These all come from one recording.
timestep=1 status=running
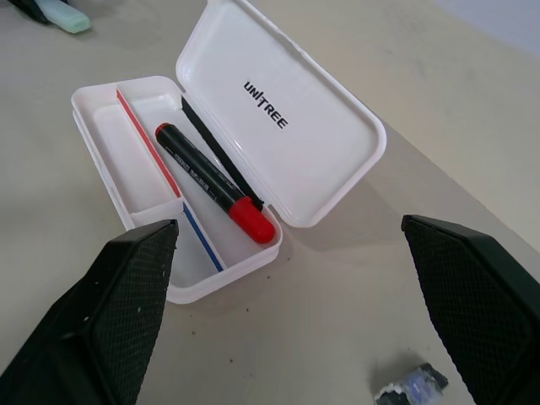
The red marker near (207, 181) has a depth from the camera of 22.5 centimetres.
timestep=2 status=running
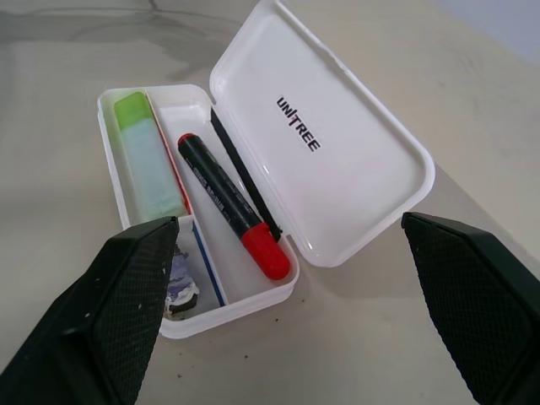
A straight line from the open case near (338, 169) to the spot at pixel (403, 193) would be 3.9 centimetres long.
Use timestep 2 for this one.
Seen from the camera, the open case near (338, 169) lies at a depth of 18.1 centimetres.
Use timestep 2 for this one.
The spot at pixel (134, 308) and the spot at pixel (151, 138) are 17.9 centimetres apart.
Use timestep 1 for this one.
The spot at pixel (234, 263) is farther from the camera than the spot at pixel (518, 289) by 14.9 centimetres.
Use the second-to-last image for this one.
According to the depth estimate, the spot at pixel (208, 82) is 26.4 centimetres from the camera.
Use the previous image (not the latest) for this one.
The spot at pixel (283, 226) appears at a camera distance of 23.3 centimetres.
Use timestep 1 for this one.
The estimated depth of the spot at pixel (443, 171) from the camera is 31.6 centimetres.
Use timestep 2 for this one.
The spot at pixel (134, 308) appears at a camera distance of 6.9 centimetres.
